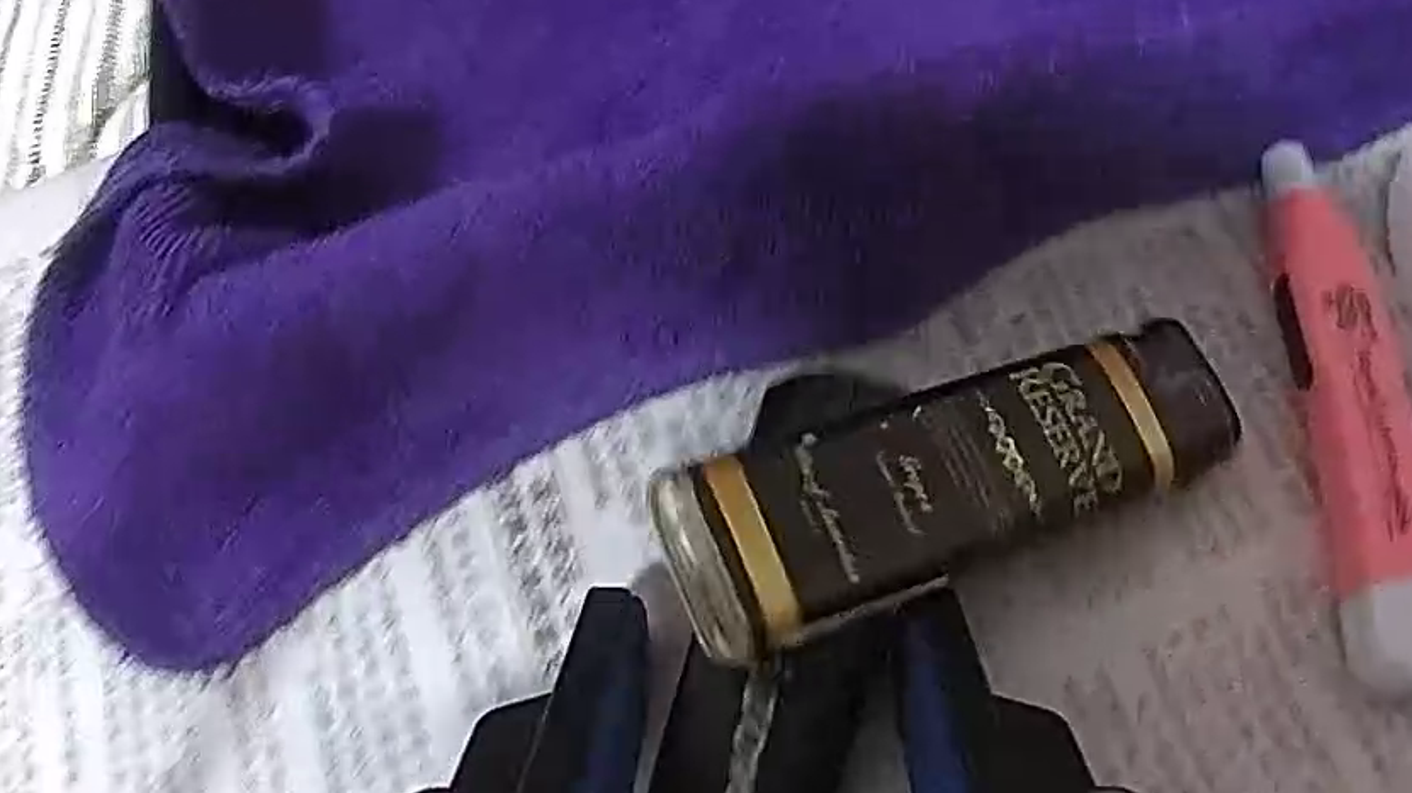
The black-gold tube @ (799, 537) width? (Unit: centimetres) No need to be exact.
=> 2 cm
Camera-to-black-gold tube @ (799, 537) range? (Unit: centimetres) No need to be exact.
=> 11 cm
